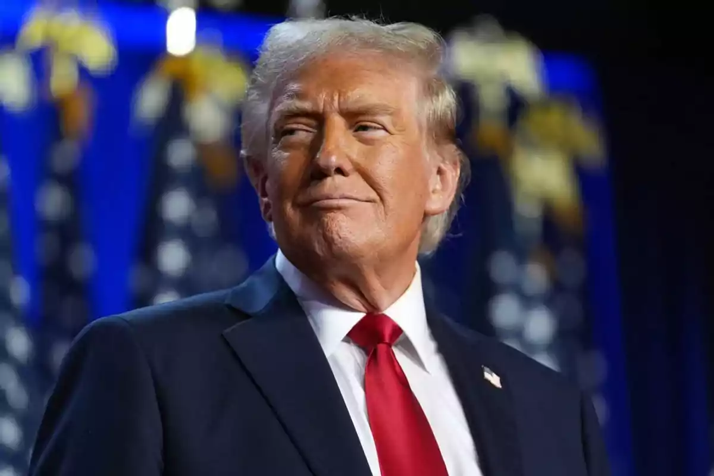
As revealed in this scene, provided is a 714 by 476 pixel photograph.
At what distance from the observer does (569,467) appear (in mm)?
3387

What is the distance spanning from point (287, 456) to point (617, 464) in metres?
5.15

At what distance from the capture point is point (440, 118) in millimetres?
3574

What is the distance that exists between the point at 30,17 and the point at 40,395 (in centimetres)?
121

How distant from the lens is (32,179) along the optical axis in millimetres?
6312

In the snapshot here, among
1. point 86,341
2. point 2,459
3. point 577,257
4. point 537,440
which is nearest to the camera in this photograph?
point 86,341

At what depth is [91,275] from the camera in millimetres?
6363

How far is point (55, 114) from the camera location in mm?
6375

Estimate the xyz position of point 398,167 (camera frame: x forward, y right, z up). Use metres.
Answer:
(3.26, 0.07, 0.11)

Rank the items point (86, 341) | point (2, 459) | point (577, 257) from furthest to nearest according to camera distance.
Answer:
point (577, 257), point (2, 459), point (86, 341)

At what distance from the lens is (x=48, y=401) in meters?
2.85

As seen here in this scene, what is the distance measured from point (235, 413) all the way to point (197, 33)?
166 inches

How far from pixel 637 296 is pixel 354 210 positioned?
490cm

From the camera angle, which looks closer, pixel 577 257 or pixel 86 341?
pixel 86 341

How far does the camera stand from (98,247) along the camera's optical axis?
6480mm

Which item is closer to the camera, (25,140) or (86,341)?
(86,341)

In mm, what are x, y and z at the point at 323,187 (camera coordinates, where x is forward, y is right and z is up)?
(3104, -49, 76)

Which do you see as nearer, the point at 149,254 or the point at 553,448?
the point at 553,448

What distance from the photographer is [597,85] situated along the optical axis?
8.06 meters

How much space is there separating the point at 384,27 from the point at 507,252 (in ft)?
13.6

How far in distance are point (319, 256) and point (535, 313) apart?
4587 mm

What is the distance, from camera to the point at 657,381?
7.85m

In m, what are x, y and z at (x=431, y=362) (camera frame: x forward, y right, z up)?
(3.38, 0.12, -0.20)
